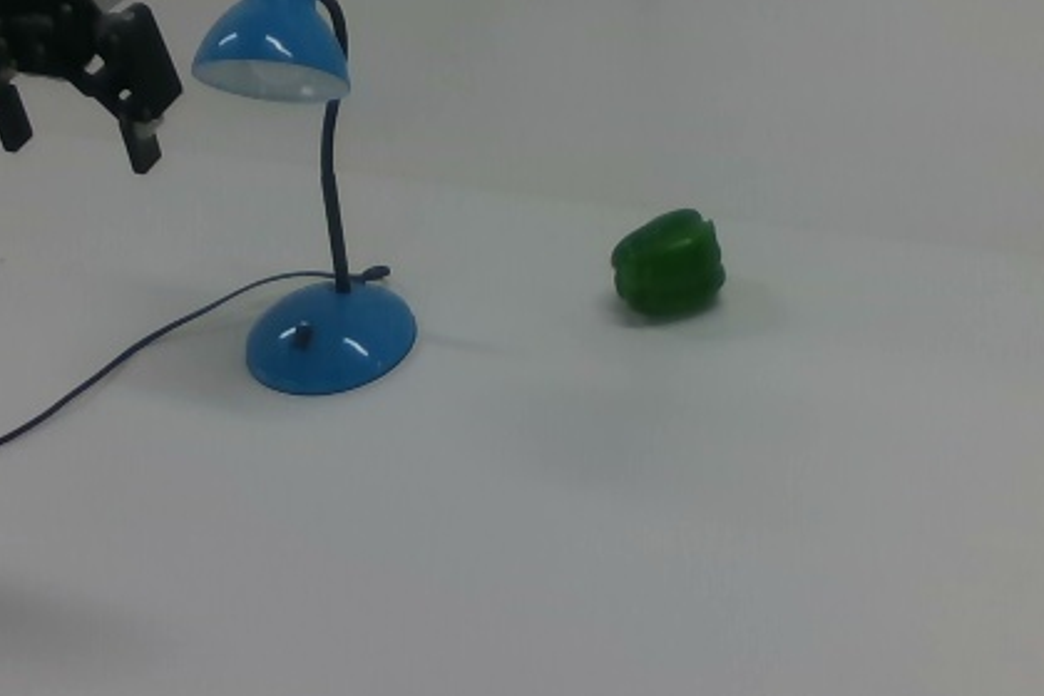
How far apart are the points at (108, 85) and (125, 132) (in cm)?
3.1
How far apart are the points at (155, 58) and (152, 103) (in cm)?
2.5
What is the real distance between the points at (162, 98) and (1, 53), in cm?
9.5
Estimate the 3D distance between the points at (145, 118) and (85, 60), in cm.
4.6
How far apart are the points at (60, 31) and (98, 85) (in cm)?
3.6
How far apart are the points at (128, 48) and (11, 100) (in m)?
0.127
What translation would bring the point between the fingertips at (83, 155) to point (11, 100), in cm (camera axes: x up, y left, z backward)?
3.3, 4.3, 0.2
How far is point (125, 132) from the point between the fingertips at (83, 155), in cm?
5.7
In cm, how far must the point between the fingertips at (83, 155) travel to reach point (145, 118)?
6.8
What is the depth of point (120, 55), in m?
0.824
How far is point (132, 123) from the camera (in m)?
0.863
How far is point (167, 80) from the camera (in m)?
0.851
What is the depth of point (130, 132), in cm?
86.4
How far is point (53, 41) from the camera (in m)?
0.836
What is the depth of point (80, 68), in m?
0.840
